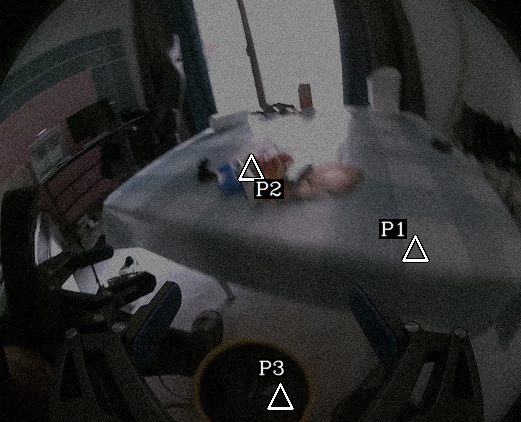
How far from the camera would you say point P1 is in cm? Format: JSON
{"answer_cm": 13.8}
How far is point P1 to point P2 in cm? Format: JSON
{"answer_cm": 23.3}
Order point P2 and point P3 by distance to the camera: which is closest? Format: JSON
{"answer": "point P2"}
